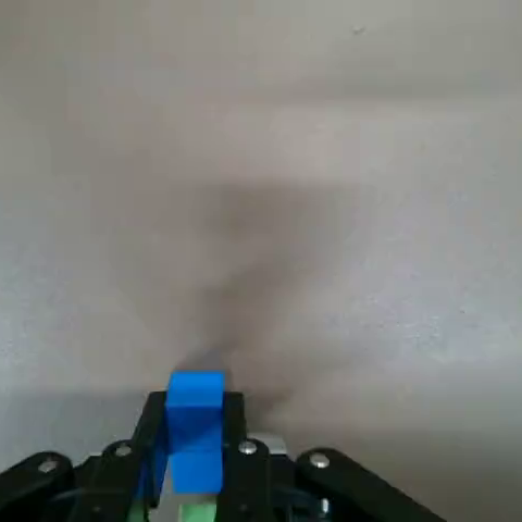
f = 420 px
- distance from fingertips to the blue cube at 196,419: 0.9 inches
